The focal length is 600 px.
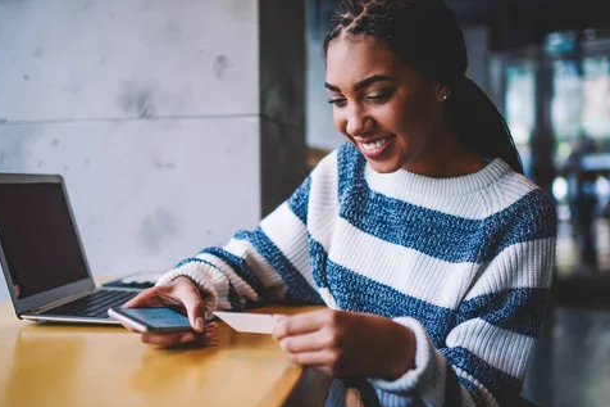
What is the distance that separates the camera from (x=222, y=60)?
1796 mm

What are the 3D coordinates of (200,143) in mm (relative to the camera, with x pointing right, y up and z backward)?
(-319, 183, -1820)

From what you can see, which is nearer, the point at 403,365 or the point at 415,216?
the point at 403,365

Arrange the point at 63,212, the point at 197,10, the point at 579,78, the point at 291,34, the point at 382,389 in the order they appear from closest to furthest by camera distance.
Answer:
the point at 382,389
the point at 63,212
the point at 197,10
the point at 291,34
the point at 579,78

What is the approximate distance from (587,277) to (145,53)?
5830 mm

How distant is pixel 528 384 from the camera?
312cm

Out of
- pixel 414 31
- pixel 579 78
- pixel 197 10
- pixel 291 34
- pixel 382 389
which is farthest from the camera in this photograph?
pixel 579 78

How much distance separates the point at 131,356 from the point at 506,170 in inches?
30.2

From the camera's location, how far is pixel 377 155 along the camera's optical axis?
1085mm

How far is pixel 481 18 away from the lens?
810cm

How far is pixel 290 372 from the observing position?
812 millimetres

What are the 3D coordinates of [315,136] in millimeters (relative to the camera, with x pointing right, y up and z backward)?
(136, 849, -7661)

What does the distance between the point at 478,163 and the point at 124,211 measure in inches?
44.7

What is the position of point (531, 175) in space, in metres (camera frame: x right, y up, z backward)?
(2.77, 0.34, -7.43)

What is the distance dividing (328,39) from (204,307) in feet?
1.76

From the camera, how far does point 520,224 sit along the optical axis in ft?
3.44

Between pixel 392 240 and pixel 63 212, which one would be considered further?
pixel 63 212

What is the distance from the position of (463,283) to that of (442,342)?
0.41 feet

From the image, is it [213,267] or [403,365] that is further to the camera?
[213,267]

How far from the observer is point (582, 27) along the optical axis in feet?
25.6

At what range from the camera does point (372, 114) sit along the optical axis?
3.44ft

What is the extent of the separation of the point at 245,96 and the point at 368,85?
826mm

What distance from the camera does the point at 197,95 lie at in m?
1.82
